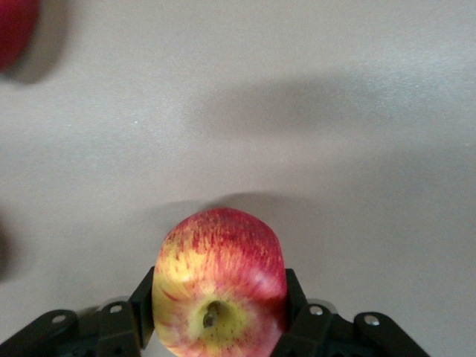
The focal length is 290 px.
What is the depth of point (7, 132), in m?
0.18
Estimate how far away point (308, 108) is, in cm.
17.8
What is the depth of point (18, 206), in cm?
19.4
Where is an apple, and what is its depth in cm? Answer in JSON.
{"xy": [220, 288], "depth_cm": 12.0}
